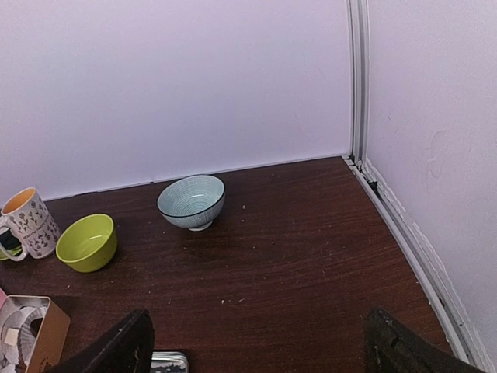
If the photo were rotated 360 degrees, which side would the green bowl at pixel (88, 242) end up on, left or right?
Answer: left
Which side of the image has the green bowl at pixel (88, 242) in it, left or right?
Answer: left
